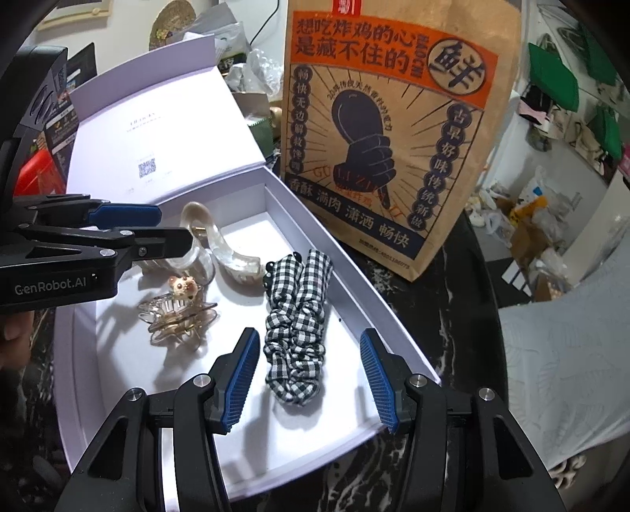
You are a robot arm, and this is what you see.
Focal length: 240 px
Q1. The tall brown paper bag @ (390,138) stays where it is. Does the pearly S-shaped hair clip need to be moved left or right to reach it?
(A) right (B) left
A1. A

Q2. Which way in the image, up or down, should the robot move the black-and-white gingham scrunchie to put it at the tall brown paper bag @ (390,138)?
(A) down (B) up
A2. B

Q3. The black-and-white gingham scrunchie narrower than 50 mm?
(A) No (B) Yes
A3. B

Q4. In the picture, would the white gift box @ (354,292) be moved right or left to get to the pearly S-shaped hair clip?
(A) right (B) left
A4. B

Q5. which way does the white gift box @ (354,292) move in the image to get to the tall brown paper bag @ (390,138), up or down?
(A) up (B) down
A5. A

